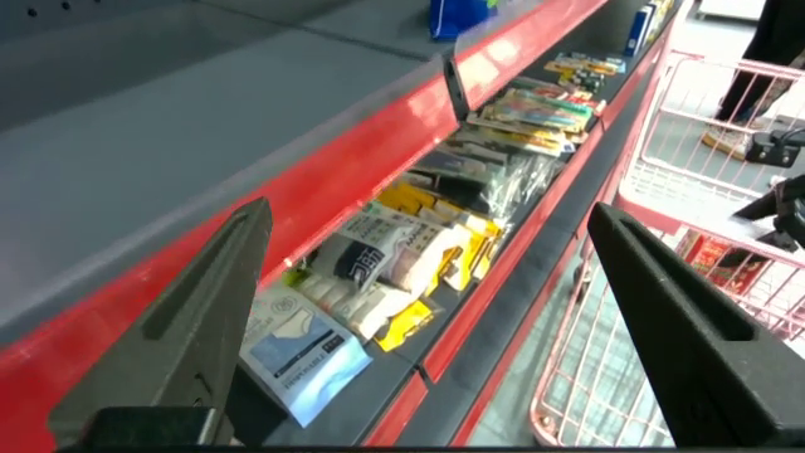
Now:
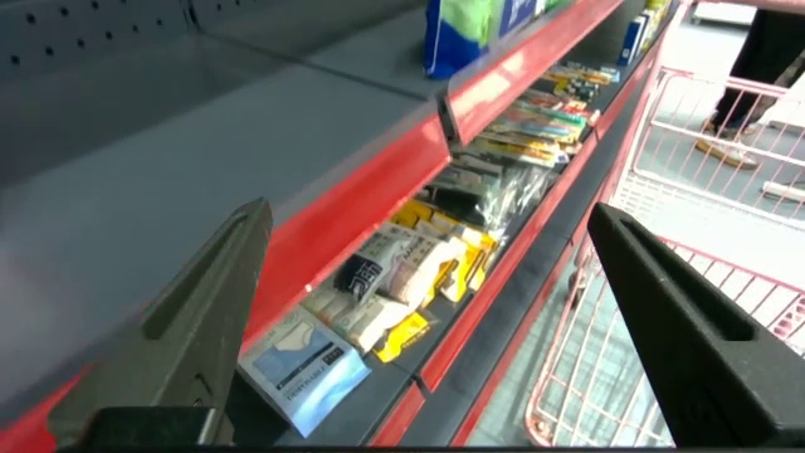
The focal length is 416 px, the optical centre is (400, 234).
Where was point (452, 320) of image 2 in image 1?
[455, 309]
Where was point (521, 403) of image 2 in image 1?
[525, 397]
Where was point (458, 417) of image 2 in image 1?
[461, 411]
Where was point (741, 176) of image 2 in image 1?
[749, 170]
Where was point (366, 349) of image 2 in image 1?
[367, 337]
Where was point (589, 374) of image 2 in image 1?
[595, 369]
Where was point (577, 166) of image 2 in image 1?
[581, 160]
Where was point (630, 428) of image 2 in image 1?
[638, 423]
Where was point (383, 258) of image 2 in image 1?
[384, 244]
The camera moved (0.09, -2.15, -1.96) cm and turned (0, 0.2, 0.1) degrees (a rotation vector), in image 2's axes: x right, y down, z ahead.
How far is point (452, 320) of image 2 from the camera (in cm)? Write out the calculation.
Match in image 1: (455, 309)
Lens distortion: small
Without the rotation = (455, 309) rotated by (0, -0.2, -0.1) degrees = (454, 309)
Shift in y = 309 − 320 = -11 px
Pixels from centre = 309 − 234 = 75 px
Depth = (focal length × move down − pixels from centre × move ahead) ÷ shift = (416 × (-2.15) − 75 × (-1.96)) ÷ (-11) = (-894.4 − (-147)) ÷ (-11) = -747.4 ÷ (-11) = 67.9 cm
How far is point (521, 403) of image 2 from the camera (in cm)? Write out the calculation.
Match in image 1: (525, 397)
Lens distortion: small
Without the rotation = (525, 397) rotated by (0, -0.2, -0.1) degrees = (524, 397)
Shift in y = 397 − 403 = -6 px, too small to triangulate
Estimated depth ≈ 107.0 cm
